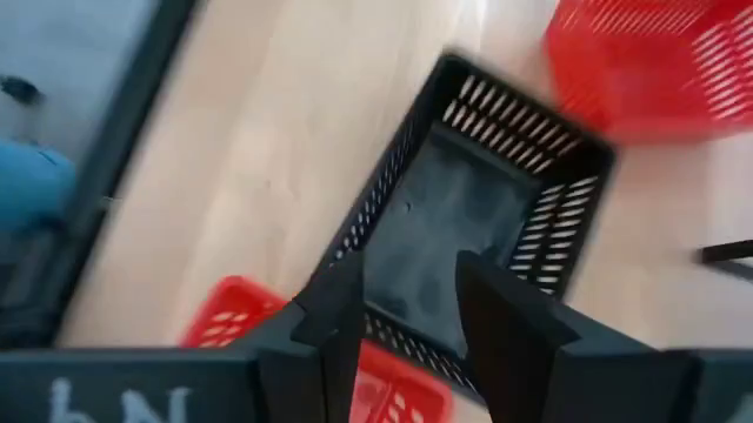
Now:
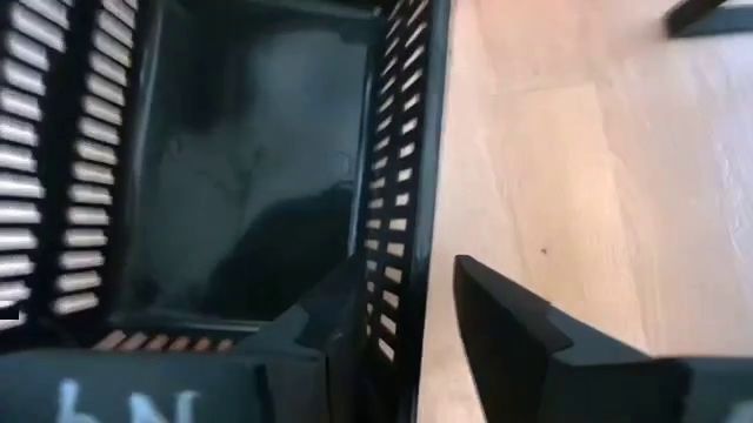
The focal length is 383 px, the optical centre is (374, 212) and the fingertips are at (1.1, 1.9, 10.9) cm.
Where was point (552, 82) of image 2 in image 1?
[625, 263]
